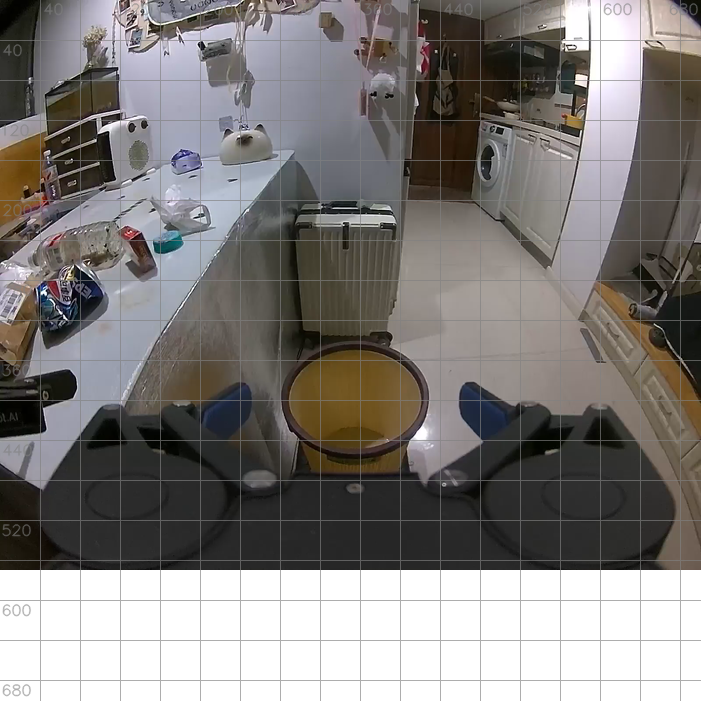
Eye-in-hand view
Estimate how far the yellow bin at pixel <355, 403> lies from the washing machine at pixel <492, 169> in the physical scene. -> It comes to 2504 millimetres.
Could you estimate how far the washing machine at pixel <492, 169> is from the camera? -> Its depth is about 2446 millimetres.
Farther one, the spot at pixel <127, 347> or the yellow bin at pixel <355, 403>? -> It would be the yellow bin at pixel <355, 403>.
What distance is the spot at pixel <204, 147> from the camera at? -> Somewhere near 1052 millimetres.
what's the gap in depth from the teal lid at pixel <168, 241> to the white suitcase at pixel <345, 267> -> My estimate is 709 millimetres.
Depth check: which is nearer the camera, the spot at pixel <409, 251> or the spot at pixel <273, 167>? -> The closer one is the spot at pixel <273, 167>.
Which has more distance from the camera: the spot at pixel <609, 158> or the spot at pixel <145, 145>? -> The spot at pixel <609, 158>.
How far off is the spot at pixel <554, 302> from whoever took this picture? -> Approximately 1616 millimetres.
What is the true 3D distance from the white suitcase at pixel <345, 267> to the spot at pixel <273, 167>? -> Roughly 431 millimetres.
